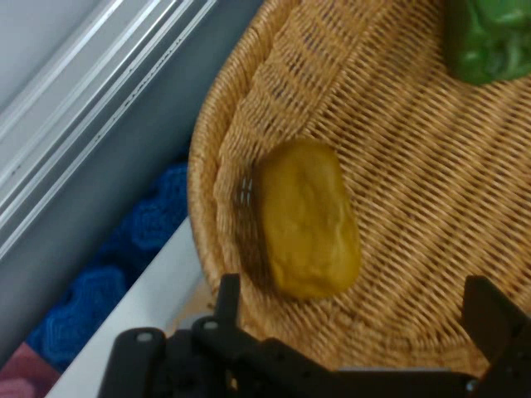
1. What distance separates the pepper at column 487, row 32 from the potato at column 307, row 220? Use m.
Around 0.151 meters
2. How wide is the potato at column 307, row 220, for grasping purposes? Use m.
Around 0.051 meters
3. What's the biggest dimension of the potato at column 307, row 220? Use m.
Around 0.091 meters
